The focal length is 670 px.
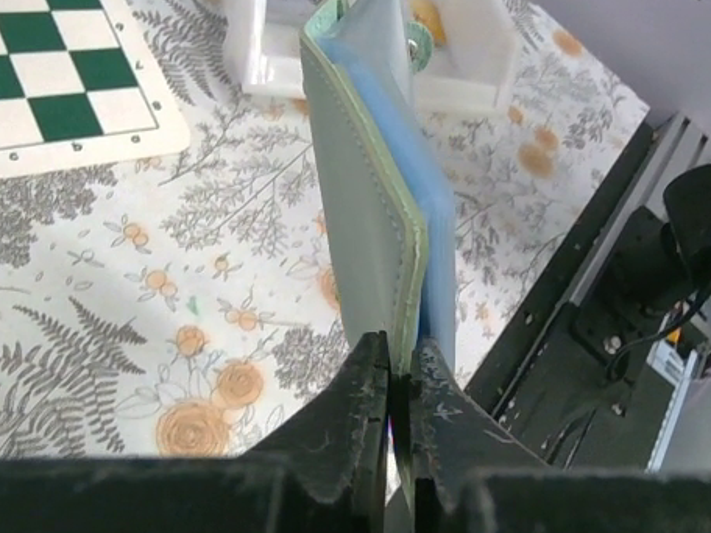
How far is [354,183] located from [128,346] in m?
0.288

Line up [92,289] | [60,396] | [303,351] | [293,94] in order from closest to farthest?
1. [60,396]
2. [92,289]
3. [303,351]
4. [293,94]

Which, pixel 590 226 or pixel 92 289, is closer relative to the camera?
pixel 92 289

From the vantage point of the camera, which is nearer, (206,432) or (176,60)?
(206,432)

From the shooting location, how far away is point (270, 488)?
37mm

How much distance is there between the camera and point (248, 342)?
0.423m

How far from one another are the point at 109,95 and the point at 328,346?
0.228 metres

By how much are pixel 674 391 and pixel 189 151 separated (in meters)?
0.432

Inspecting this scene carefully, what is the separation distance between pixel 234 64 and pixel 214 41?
0.193 ft

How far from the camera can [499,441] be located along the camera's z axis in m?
0.085

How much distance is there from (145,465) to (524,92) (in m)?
0.691

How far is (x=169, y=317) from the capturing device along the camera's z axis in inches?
16.19

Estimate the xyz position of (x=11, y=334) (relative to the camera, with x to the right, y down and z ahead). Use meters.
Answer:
(-0.183, 0.036, 0.372)

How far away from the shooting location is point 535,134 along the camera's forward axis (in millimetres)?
647

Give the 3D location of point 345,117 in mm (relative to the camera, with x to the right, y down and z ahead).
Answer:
(-2, -31, 142)

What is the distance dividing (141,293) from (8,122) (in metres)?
0.139

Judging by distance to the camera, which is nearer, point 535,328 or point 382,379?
point 382,379

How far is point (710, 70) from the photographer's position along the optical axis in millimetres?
738

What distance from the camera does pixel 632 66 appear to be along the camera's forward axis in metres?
0.782

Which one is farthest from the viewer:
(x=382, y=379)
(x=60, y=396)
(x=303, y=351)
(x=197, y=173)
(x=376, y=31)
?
(x=197, y=173)

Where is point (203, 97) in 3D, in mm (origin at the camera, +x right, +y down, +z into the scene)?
(-111, -125, 504)

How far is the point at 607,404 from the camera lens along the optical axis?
50.9 cm

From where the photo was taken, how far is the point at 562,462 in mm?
468
